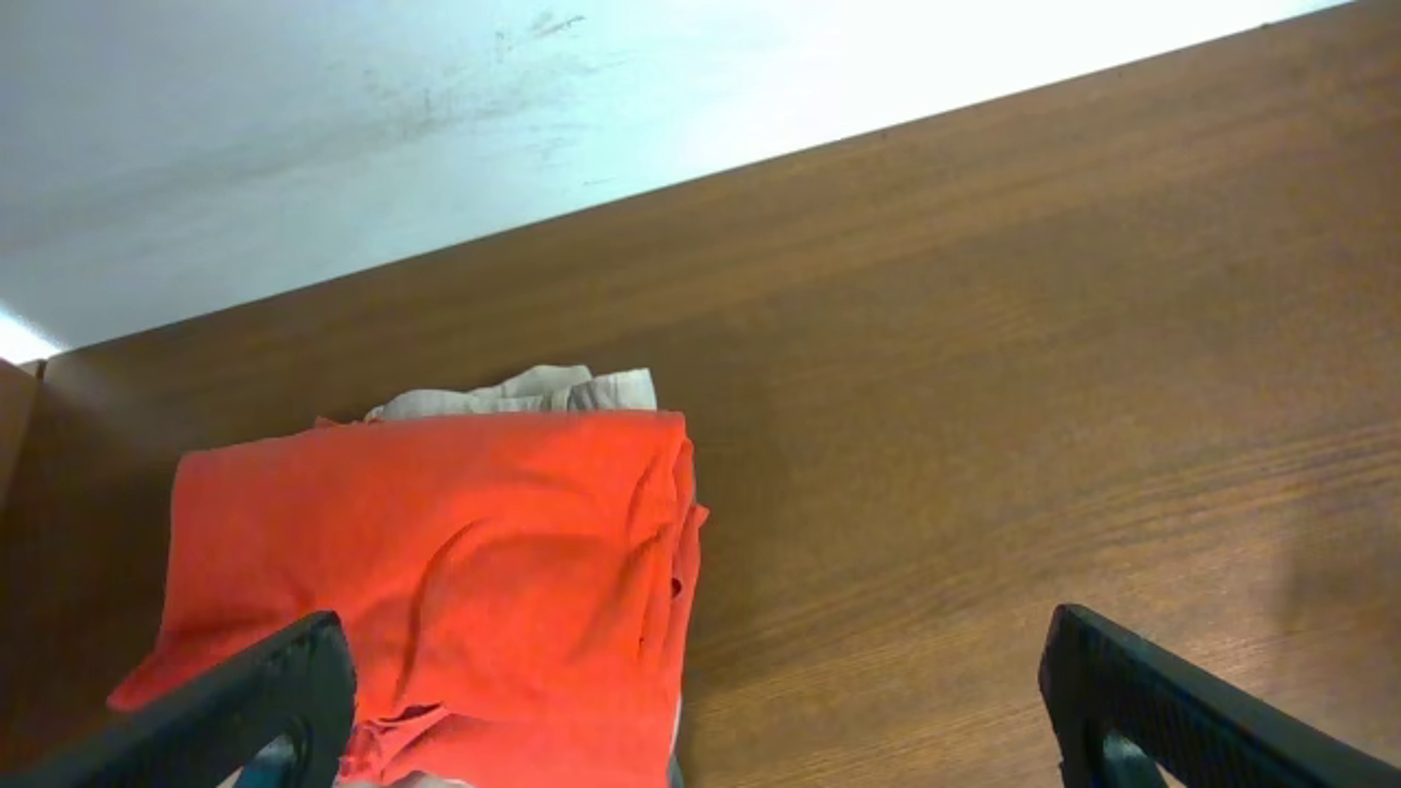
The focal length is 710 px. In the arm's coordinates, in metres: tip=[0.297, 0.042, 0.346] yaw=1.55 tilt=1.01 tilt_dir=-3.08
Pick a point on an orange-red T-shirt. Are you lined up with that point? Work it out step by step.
Orange-red T-shirt: pixel (438, 572)
Where the gripper would land if lowered vertically: (778, 786)
Error right in the picture: about -0.147 m
Error up in the picture: about 0.079 m
Picture right, in the arm's axes = (cos(yaw), sin(yaw)) = (cos(1.55), sin(1.55)) = (0.021, 1.000)
Picture up, in the arm's axes = (-sin(yaw), cos(yaw)) = (-1.000, 0.021)
Move = error right * picture right + error up * picture up = -0.147 * (0.021, 1.000) + 0.079 * (-1.000, 0.021) = (-0.082, -0.145) m
New position = tip + move = (0.297, 0.042) + (-0.082, -0.145) = (0.215, -0.103) m
Length of the move = sqrt((-0.082)^2 + (-0.145)^2) = 0.167 m
Lined up (within 0.02 m)? 0.167 >= 0.02, so no
